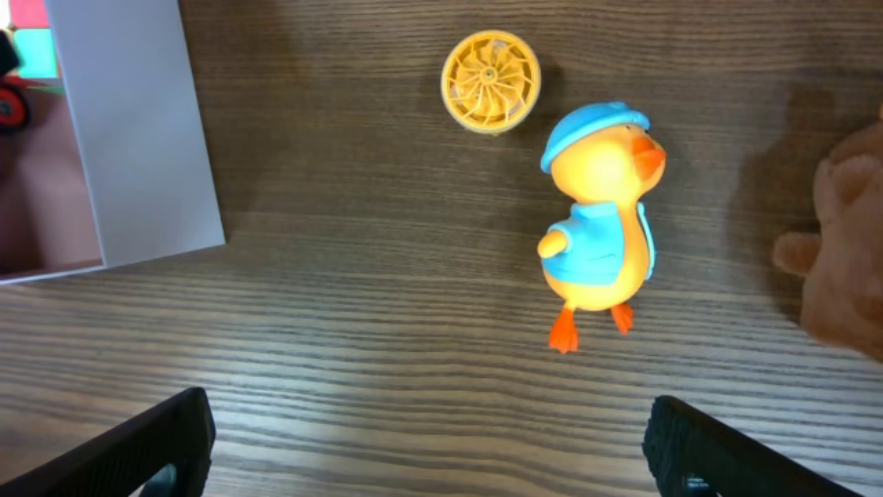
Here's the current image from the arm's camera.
The duck at (602, 160) is where the brown plush at (835, 257) has to end up. Which way does it move, left or right? Answer: left
On the screen, to get to the brown plush at (835, 257), which vertical direction does the duck at (602, 160) need to take? Answer: down
